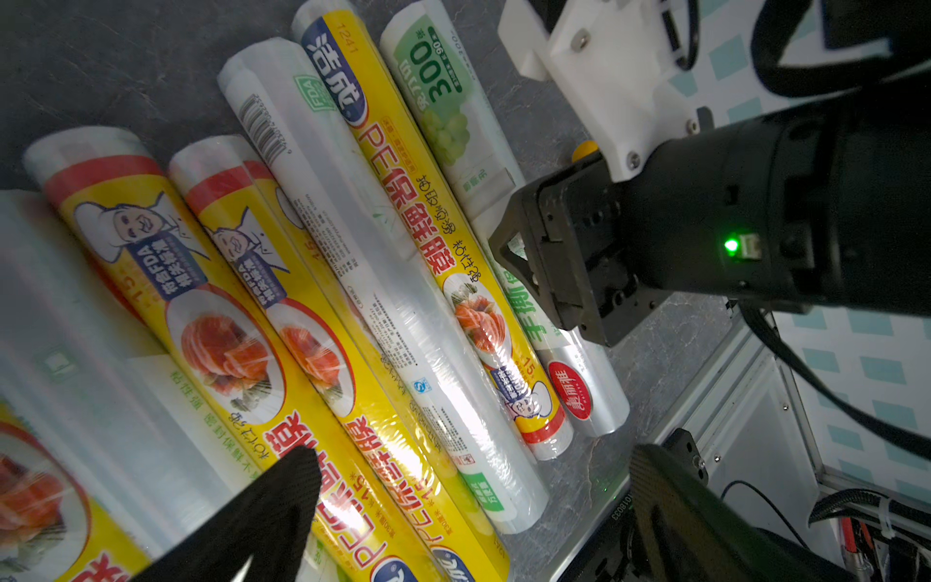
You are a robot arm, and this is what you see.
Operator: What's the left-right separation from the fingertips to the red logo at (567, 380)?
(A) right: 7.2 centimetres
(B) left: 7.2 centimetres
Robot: A
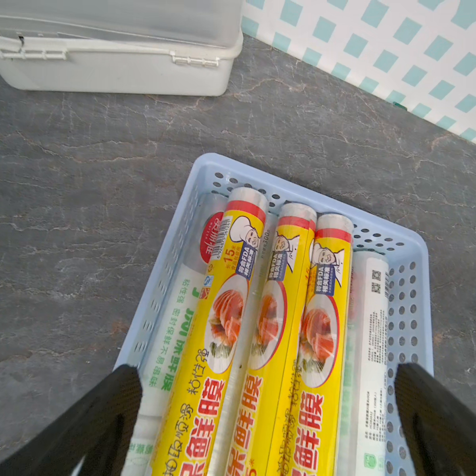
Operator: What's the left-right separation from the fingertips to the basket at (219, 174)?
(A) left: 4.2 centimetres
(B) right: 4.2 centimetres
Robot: A
